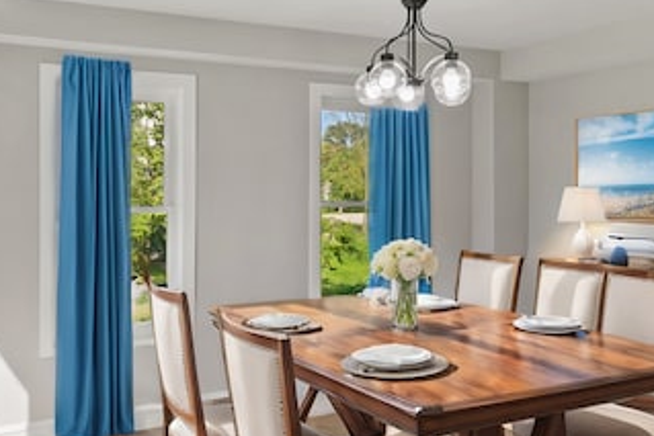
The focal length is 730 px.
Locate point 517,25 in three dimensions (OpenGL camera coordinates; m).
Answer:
(1.15, 1.17, -4.56)

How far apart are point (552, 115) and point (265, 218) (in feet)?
7.27

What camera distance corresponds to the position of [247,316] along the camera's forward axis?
3.28 meters

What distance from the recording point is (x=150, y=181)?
4.45m

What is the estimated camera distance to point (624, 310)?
328cm

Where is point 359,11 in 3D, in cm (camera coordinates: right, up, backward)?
(18, 116, -415)

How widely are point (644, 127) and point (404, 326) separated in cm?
254

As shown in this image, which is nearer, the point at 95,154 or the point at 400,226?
the point at 95,154

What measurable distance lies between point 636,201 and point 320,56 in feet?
7.16

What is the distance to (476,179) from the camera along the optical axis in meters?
5.47

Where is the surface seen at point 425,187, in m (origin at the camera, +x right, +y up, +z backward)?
(0.68, 0.21, -5.17)

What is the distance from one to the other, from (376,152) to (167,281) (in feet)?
5.49

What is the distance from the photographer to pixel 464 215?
18.0 feet

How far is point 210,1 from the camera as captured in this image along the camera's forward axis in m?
3.90

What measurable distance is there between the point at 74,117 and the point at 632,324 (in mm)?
3035

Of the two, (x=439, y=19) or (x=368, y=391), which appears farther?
(x=439, y=19)

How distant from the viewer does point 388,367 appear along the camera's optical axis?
2250 millimetres

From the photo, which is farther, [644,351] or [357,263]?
[357,263]

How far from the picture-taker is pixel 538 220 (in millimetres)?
5401

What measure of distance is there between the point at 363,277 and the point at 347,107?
119cm

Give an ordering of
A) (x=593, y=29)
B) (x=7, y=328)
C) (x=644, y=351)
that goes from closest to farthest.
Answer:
1. (x=644, y=351)
2. (x=7, y=328)
3. (x=593, y=29)

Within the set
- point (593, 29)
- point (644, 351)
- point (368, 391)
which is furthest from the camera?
point (593, 29)

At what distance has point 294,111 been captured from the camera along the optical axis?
480 cm
